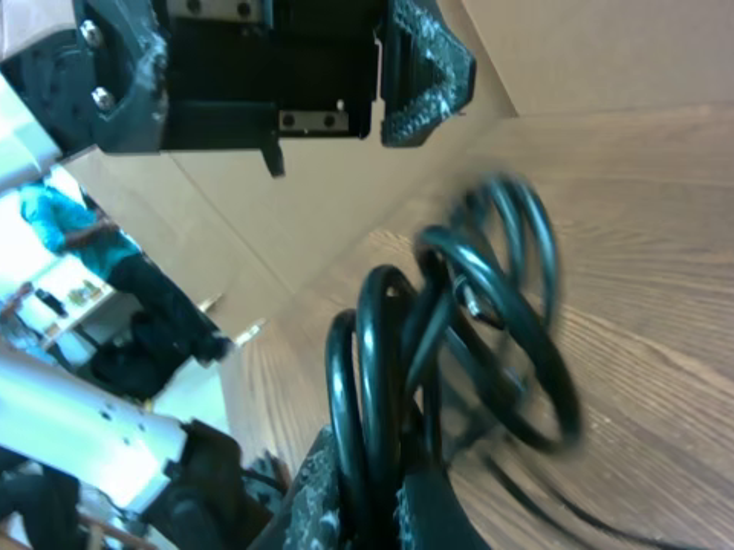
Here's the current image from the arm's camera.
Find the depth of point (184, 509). The camera sees point (184, 509) at a depth of 40.1 cm.
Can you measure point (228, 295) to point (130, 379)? As the crow flies, point (228, 295) to point (130, 379) is 267.9 cm.
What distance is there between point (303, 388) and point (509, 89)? A straight line from point (303, 388) to point (509, 89) would be 72.1 cm long.
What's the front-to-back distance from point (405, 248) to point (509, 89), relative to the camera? The difference in camera distance, point (509, 89) minus point (405, 248), is 13.2 cm.
